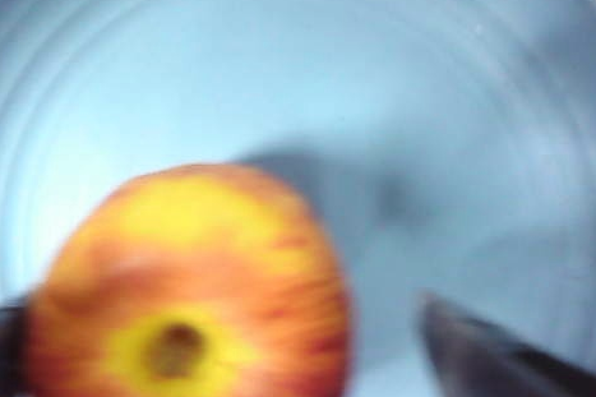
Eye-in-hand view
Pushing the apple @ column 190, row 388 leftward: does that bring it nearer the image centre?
no
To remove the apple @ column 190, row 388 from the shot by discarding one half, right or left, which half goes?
left
